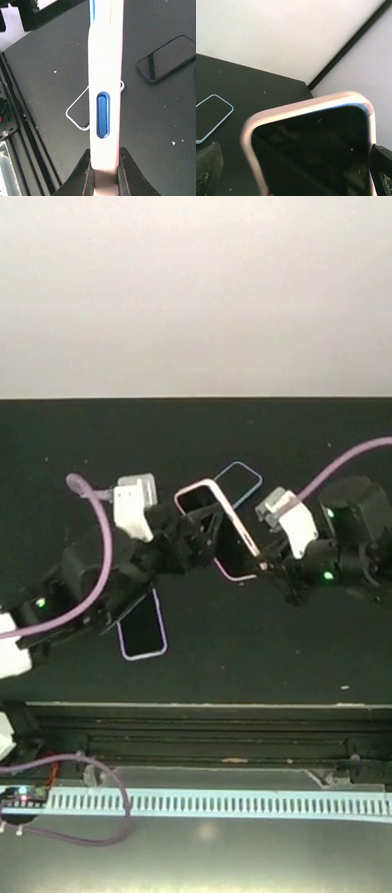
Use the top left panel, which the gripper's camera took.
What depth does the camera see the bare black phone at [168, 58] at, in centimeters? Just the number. 39.2
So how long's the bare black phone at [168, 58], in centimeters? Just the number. 15.2
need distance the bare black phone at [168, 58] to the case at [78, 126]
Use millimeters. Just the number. 271
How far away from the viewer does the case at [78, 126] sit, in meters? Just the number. 0.374
